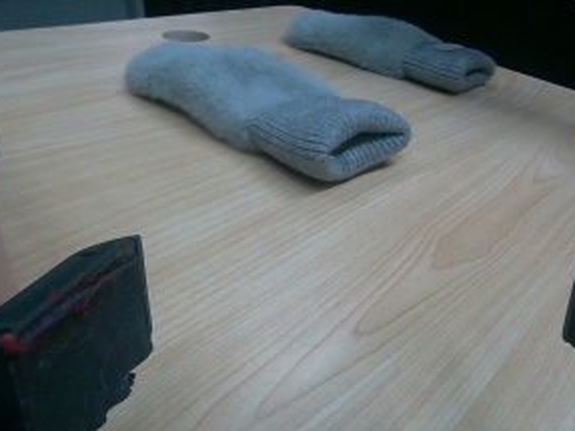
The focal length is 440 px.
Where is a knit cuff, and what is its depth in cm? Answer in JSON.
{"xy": [333, 135], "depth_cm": 23.9}
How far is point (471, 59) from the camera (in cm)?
39.7
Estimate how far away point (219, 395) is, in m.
0.14
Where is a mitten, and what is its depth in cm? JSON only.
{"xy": [261, 105], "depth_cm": 28.5}
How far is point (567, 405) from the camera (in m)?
0.15
